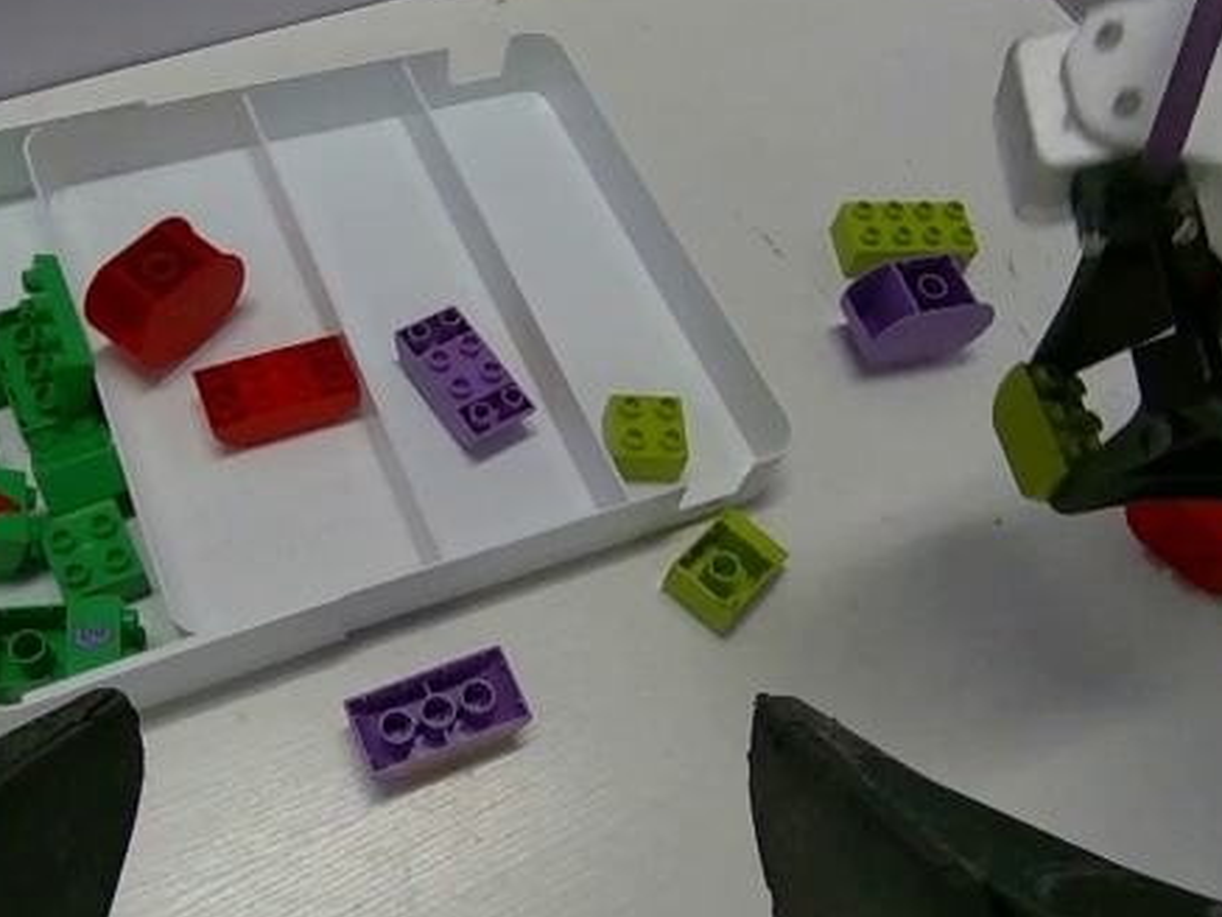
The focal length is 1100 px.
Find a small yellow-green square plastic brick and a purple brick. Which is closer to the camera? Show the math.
Small yellow-green square plastic brick: pixel (871, 233), depth ≈ 53.2 cm
Purple brick: pixel (454, 708), depth ≈ 41.0 cm
Depths: 41.0 < 53.2
Answer: purple brick
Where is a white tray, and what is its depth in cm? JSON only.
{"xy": [384, 194], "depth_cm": 53.3}
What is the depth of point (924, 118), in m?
0.600
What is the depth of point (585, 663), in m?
0.444
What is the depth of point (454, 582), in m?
0.434
